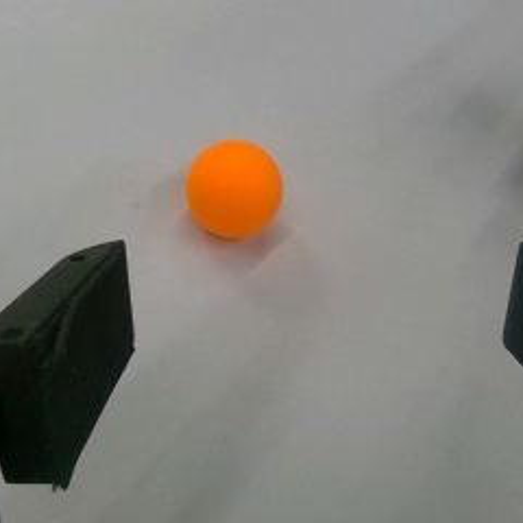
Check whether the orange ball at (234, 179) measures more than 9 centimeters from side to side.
No
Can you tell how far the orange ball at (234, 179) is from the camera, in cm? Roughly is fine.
19
